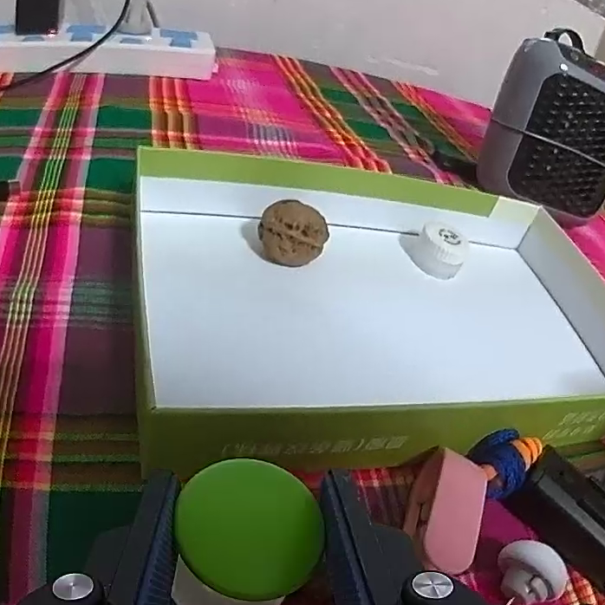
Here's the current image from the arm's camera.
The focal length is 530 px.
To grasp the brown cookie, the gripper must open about 3.1 centimetres.
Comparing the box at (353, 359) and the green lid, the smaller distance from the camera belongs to the green lid.
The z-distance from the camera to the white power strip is 38.3 centimetres.
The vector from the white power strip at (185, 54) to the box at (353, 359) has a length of 31.2 centimetres.
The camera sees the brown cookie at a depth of 22.6 centimetres.
